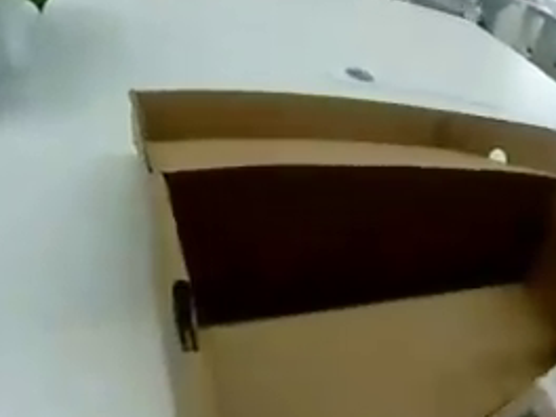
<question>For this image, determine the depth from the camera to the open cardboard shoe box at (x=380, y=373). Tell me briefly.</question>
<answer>Somewhere near 0.235 metres.</answer>
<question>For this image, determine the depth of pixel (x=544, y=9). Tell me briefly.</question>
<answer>Somewhere near 3.821 metres.</answer>
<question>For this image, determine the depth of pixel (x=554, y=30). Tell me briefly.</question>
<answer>Somewhere near 3.849 metres.</answer>
